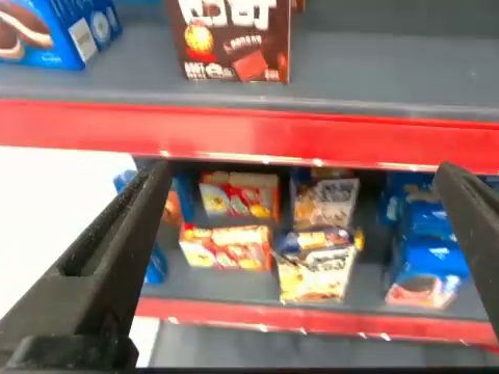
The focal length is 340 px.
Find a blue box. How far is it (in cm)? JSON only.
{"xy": [37, 32], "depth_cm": 26.2}
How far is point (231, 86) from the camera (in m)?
0.265
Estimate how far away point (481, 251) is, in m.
0.095
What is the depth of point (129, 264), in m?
0.090
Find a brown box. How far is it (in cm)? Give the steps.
Pixel: (231, 32)
Opposite edges: (174, 41), (289, 41)
Span in the image = 289 − 174 = 115 px
Physical span ≈ 8.6 cm
Distance from the camera = focal length × physical span ÷ span in the image = 340 × 8.6 ÷ 115 = 25.4 cm
